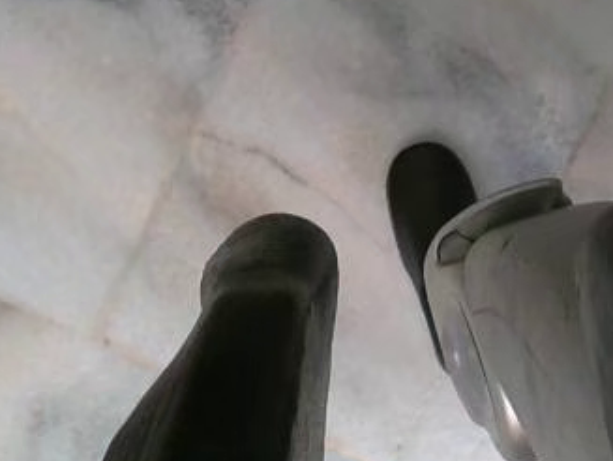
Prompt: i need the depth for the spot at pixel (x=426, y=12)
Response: 56.4 centimeters

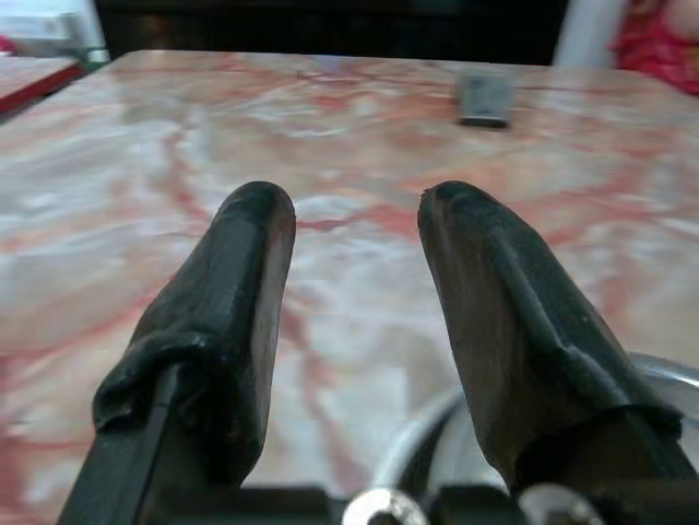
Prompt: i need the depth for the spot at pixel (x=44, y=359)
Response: 22.4 centimeters

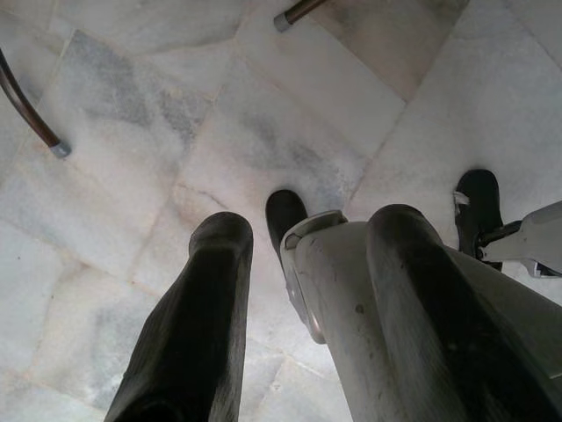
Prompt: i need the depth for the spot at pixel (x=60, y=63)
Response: 56.9 centimeters

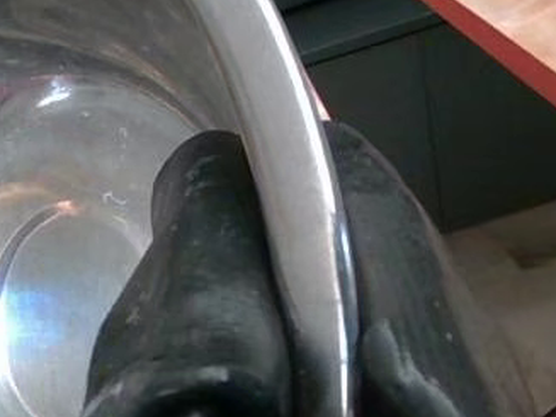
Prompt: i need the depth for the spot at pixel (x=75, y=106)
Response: 12.6 centimeters

